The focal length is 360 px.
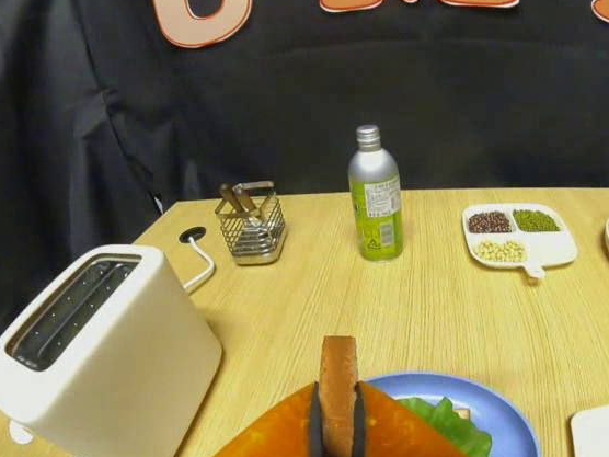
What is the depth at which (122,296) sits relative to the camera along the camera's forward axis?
9.51 inches

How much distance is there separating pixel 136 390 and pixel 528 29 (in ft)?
2.664

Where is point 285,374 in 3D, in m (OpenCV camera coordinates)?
(-0.023, 0.174, 0.347)

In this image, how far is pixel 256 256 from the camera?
0.534 m

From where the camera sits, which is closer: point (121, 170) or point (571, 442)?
point (571, 442)

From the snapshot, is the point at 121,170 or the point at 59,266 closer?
the point at 59,266

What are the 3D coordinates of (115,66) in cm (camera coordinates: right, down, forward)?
(-53.4, -51.4, 79.8)

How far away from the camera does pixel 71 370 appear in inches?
7.19

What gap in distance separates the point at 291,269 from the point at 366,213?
149 mm

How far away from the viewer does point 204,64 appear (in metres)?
0.756

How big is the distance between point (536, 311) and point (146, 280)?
408 millimetres

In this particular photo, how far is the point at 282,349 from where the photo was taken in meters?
0.383

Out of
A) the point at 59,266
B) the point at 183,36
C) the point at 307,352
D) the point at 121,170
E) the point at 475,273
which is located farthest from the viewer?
the point at 121,170

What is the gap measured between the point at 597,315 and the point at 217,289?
0.511 m

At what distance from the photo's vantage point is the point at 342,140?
75.1cm

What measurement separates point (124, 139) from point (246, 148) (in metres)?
0.383

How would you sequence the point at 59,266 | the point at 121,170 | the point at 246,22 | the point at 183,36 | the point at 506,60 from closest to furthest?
the point at 506,60 < the point at 246,22 < the point at 183,36 < the point at 59,266 < the point at 121,170

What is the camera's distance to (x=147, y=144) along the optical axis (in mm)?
946

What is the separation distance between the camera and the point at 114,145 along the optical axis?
0.897 meters

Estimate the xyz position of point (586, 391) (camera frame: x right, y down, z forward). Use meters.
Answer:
(0.269, 0.182, 0.231)

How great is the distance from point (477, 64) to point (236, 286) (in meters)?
0.612

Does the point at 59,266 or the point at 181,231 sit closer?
the point at 181,231

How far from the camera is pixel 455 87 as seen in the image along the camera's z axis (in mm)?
592
